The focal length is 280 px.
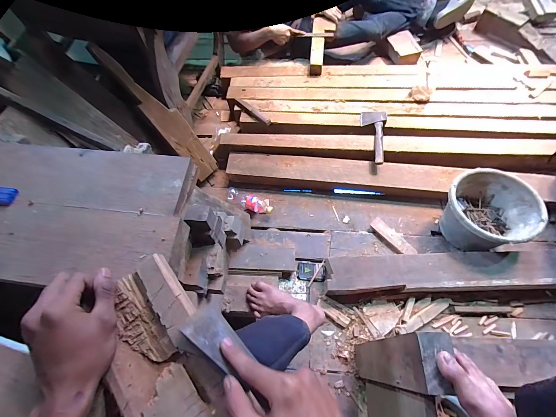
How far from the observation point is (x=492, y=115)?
3.936 ft

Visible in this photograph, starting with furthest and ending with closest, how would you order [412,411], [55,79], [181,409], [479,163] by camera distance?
[479,163] > [55,79] > [412,411] > [181,409]

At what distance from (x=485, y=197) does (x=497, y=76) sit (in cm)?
66.3

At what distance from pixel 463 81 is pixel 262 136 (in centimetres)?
93.8

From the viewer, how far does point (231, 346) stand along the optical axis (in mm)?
287

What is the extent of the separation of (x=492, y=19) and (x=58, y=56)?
2016 millimetres

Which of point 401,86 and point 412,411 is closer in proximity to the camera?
point 412,411

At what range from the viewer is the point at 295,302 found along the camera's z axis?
745 mm

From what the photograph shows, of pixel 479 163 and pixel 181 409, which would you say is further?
pixel 479 163

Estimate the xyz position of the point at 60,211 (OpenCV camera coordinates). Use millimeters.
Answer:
(-319, 5, 407)

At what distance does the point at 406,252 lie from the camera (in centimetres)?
104.0

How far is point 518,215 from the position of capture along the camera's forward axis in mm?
985

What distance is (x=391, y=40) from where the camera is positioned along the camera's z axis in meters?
1.423

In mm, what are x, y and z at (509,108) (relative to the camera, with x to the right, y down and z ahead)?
(1008, -435, 1207)

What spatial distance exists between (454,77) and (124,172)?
1.416 meters

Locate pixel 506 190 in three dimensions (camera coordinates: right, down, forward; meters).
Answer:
(0.824, -0.066, 1.002)

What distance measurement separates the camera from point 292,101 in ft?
4.065

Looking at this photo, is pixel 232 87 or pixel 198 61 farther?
pixel 198 61

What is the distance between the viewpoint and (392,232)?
1079 millimetres

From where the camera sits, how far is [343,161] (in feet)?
3.775

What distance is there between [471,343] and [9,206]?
79.2 cm

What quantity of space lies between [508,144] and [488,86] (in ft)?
0.992

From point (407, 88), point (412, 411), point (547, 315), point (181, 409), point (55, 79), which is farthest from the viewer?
point (407, 88)
